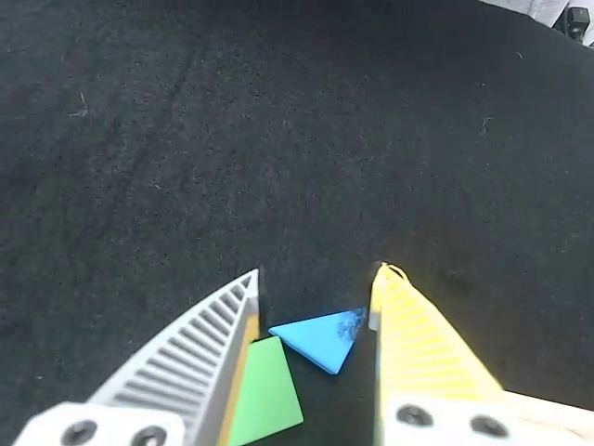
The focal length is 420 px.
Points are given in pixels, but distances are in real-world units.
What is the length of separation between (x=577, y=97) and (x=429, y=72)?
0.110m

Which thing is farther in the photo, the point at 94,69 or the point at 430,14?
the point at 430,14

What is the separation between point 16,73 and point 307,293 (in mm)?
175

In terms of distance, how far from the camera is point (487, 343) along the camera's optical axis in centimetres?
20.6

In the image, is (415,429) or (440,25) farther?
(440,25)

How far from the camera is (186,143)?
210 mm

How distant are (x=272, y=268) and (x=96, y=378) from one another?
0.084 meters

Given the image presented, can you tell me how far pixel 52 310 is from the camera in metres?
0.170

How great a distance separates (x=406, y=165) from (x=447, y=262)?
0.057m

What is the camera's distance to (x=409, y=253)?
21.5cm

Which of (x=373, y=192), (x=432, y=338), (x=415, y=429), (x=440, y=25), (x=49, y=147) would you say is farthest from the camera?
(x=440, y=25)

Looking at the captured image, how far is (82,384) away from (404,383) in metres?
0.130

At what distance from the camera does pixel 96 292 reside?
0.578 ft

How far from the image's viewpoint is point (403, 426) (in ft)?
0.237

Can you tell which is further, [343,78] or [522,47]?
[522,47]

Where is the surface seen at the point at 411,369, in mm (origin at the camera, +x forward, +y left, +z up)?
(94, -28, -33)

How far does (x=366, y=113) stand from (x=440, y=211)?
68 mm

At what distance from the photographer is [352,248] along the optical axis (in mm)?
209

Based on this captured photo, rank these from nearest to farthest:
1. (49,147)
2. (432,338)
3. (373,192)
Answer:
(432,338) → (49,147) → (373,192)

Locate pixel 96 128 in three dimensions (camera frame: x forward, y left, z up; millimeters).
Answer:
(202, 91, 42)

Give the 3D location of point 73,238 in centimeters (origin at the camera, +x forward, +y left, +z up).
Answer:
(18.2, 9.1, -0.9)

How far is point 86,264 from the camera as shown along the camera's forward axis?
0.179 meters

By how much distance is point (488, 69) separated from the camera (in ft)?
0.902
